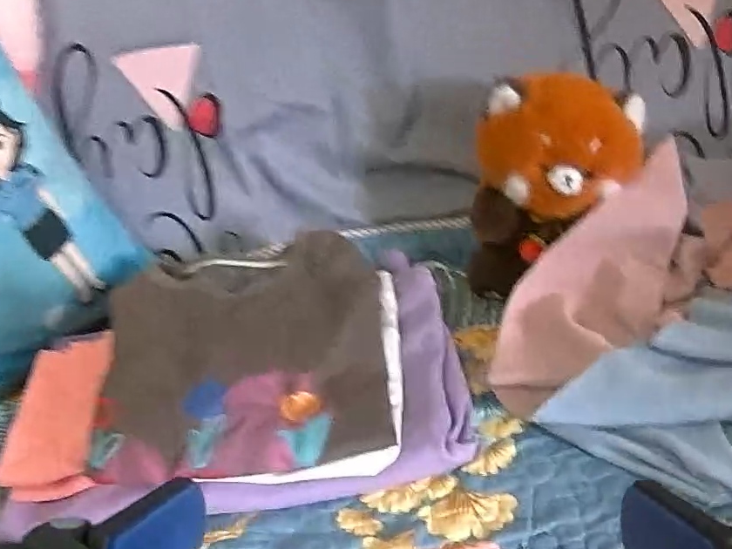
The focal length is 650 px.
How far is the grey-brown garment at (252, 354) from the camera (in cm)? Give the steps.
True span ≈ 21.4 cm
Edges: (109, 371), (381, 340)
Span in the image = √((381 − 109)² + (371 − 340)²) = 274 px
Depth = focal length × true span ÷ span in the image = 650 × 21.4 ÷ 274 = 50.8 cm
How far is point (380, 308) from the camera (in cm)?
52.5
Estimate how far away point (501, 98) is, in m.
0.520
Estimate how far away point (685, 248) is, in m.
0.556
